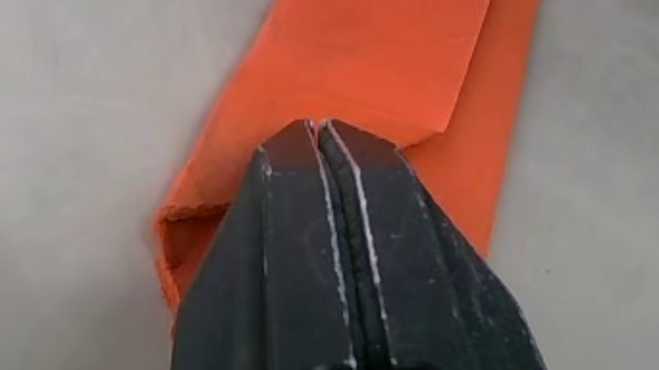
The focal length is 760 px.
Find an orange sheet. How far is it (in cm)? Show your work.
Position in the image: (397, 29)
Edge pixels: (244, 56), (511, 132)
Size in the image = √((511 − 244)² + (132 − 56)²) = 278 px
Physical size ≈ 4.2 cm
Distance = focal length × physical size ÷ size in the image = 760 × 4.2 ÷ 278 = 11.5 cm
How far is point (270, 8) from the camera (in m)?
0.121
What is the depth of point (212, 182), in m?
0.101
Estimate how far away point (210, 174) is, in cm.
10.2
